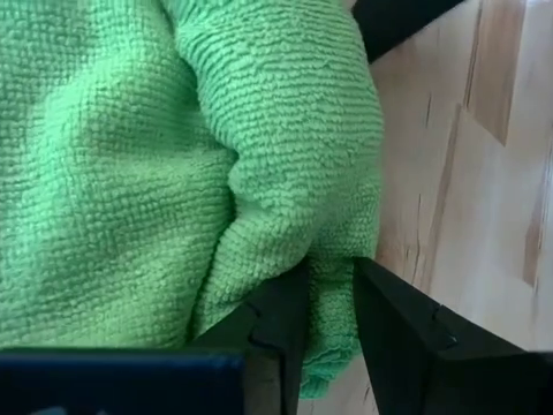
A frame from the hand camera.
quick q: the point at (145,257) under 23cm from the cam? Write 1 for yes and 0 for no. 1
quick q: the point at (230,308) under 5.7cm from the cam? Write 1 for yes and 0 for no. 0
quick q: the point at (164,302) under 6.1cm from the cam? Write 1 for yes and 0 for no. 0
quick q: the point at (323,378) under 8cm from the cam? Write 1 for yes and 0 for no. 0
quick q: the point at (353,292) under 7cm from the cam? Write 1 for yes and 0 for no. 0
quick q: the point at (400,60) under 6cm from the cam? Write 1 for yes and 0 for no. 0
